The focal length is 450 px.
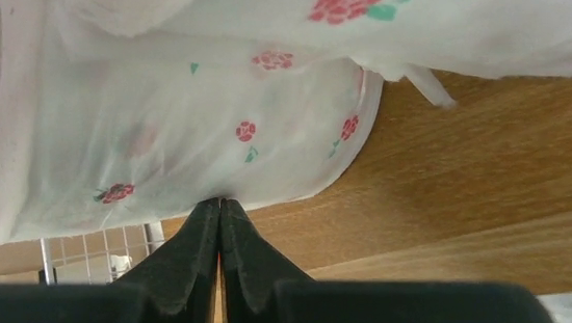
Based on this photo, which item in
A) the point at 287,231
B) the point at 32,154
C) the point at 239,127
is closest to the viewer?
the point at 32,154

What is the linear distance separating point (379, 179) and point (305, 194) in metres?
0.027

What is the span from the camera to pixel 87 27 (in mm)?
78

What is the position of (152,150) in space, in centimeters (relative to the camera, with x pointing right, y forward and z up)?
(-3.3, 10.8, 0.3)

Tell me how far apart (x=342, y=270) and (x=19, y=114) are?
0.131 m

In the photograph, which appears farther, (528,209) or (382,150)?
(382,150)

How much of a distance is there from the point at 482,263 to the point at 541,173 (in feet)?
0.103

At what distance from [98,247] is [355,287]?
0.284 meters

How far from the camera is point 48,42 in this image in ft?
0.250

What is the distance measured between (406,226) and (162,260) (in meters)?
0.096

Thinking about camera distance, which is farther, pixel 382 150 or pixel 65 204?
pixel 382 150

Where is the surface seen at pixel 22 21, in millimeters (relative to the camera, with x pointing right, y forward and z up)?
(-50, 79, 27)

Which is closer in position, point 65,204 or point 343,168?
point 65,204

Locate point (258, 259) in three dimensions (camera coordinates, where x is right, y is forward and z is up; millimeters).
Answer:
(-6, 88, -19)

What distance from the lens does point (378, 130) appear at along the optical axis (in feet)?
0.534

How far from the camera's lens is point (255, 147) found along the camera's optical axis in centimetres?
13.1

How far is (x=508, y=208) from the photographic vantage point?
0.136 meters

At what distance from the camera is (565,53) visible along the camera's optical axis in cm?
10.1

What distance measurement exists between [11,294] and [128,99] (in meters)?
0.069

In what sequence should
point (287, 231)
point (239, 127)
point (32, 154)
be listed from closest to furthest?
1. point (32, 154)
2. point (239, 127)
3. point (287, 231)

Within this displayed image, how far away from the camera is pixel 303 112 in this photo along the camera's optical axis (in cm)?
13.9

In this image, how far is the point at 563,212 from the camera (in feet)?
0.415

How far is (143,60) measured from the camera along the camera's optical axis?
0.295 feet
